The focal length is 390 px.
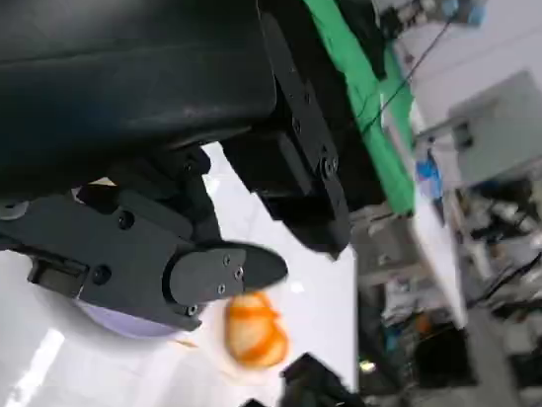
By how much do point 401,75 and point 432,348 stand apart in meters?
1.659

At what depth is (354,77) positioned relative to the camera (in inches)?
38.07

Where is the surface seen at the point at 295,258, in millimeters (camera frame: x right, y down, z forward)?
(42, 93, 653)

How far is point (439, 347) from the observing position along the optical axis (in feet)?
7.424

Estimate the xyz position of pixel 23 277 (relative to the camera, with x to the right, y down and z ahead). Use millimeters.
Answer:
(-194, 58, 306)

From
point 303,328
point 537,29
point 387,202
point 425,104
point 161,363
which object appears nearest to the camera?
point 161,363

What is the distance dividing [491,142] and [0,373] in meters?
1.447

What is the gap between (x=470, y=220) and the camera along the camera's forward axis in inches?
100.63

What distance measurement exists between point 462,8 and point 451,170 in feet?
4.265

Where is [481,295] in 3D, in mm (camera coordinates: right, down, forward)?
(1184, 523, 2131)

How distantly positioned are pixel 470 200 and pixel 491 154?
133.8 centimetres

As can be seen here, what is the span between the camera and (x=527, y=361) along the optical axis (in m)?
3.451

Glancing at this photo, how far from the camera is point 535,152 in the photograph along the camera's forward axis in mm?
1141

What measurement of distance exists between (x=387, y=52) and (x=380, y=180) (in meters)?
0.611

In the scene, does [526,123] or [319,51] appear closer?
[319,51]

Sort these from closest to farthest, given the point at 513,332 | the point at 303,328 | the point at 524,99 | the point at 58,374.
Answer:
the point at 58,374 < the point at 303,328 < the point at 524,99 < the point at 513,332

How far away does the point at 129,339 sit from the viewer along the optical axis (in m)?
0.359

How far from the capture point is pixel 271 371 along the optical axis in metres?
0.501

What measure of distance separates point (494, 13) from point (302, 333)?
1.915 m

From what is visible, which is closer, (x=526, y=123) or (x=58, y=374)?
(x=58, y=374)

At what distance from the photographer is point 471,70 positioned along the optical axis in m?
1.975

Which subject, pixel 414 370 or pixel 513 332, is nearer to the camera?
pixel 414 370

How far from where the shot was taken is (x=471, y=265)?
240.2cm
